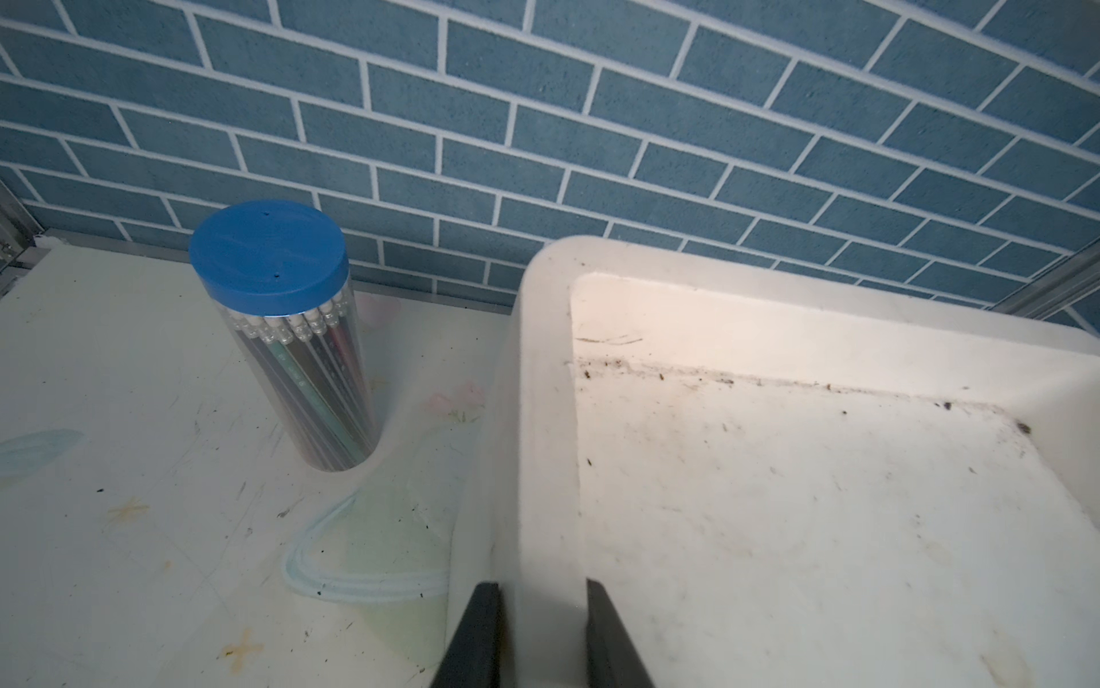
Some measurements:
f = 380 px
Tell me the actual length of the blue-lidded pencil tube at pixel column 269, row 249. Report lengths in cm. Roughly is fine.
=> 20 centimeters
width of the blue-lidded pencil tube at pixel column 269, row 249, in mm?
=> 67 millimeters
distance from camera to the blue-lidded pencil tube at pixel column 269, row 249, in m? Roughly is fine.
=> 0.19 meters
